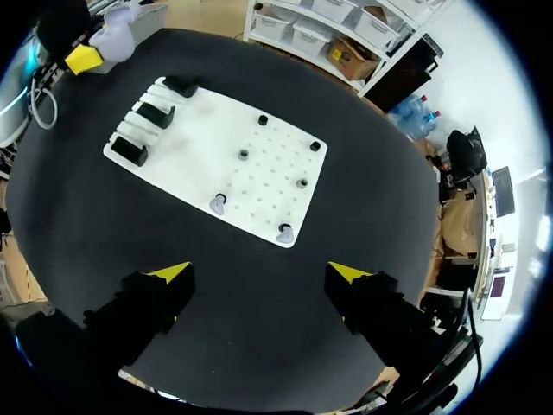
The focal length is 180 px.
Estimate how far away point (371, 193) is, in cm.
26.1
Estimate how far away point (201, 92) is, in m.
0.225
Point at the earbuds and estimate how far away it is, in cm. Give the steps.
Pixel: (218, 204)
Opposite edges: (215, 214), (219, 193)
Size in the image = √((219 − 215)² + (214 − 193)²) = 21 px
Real size ≈ 2.1 cm
Distance = focal length × real size / size in the image = 180 × 2.1 / 21 = 18.0 cm
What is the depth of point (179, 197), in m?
0.196
